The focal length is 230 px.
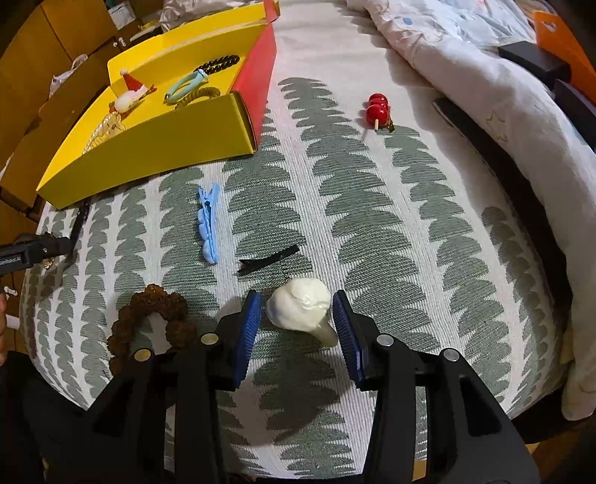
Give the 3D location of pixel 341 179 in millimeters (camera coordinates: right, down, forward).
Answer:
(34, -42, 157)

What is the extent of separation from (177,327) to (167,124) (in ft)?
0.447

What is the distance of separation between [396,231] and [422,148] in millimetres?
93

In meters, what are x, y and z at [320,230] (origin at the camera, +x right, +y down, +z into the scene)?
(0.017, -0.005, 0.145)

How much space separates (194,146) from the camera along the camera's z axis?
0.496ft

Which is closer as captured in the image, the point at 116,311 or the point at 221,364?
the point at 221,364

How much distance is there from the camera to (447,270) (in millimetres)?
128

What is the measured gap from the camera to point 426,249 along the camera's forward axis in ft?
0.440

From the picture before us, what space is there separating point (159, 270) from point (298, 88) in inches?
8.52

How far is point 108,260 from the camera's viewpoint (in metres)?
0.169

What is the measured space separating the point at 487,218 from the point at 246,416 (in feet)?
0.765

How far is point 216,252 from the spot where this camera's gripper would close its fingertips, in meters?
0.062

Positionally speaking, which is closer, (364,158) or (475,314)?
(475,314)

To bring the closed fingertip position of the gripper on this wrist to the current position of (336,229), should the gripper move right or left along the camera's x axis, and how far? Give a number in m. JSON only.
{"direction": "right", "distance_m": 0.025}

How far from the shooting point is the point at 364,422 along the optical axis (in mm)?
100

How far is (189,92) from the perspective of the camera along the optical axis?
21.5cm

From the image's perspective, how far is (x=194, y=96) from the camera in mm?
213

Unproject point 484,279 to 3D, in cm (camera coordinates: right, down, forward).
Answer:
(13.6, 2.8, 12.2)

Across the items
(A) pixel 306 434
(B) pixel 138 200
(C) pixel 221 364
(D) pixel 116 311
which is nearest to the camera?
(C) pixel 221 364

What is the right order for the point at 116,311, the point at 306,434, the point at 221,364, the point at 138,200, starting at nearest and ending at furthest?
the point at 221,364 < the point at 306,434 < the point at 116,311 < the point at 138,200

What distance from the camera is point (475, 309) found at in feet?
0.375

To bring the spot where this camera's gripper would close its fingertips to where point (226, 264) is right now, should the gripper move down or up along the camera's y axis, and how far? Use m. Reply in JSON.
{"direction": "up", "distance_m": 0.020}

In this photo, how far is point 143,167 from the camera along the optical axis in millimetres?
164

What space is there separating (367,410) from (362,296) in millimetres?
71

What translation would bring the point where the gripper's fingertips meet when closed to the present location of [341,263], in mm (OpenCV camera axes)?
(27, -22, 8)

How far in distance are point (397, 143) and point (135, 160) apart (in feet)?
0.734

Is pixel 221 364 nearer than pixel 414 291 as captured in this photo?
Yes
